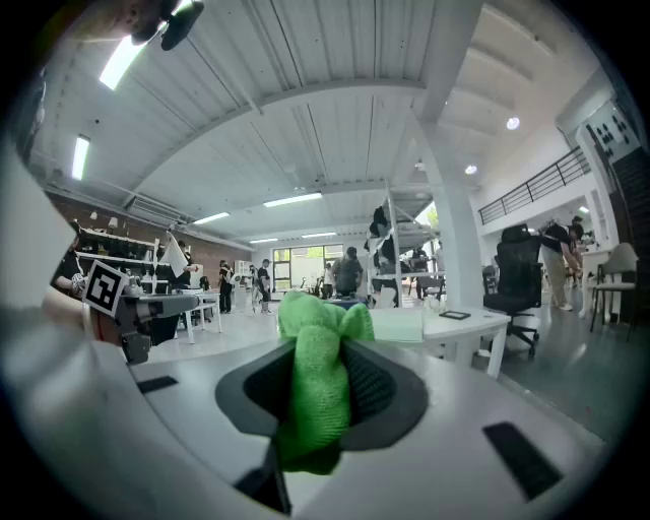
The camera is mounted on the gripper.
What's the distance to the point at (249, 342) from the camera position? 223 cm
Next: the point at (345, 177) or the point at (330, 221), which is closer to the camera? the point at (345, 177)
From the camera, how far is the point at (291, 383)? 8 cm
